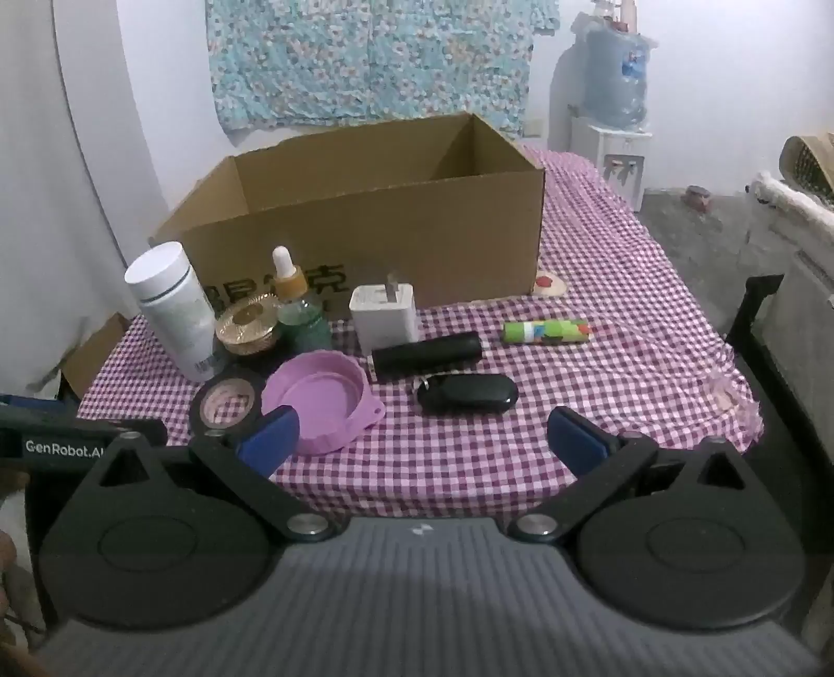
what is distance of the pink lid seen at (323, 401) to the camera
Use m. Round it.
roughly 0.33 m

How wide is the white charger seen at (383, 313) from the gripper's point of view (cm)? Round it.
roughly 6 cm

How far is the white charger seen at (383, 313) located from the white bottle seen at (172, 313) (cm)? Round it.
roughly 20 cm

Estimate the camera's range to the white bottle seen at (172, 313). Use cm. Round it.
roughly 31 cm

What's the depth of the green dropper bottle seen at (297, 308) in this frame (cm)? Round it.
roughly 33 cm

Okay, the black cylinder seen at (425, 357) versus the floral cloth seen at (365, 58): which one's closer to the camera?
the black cylinder

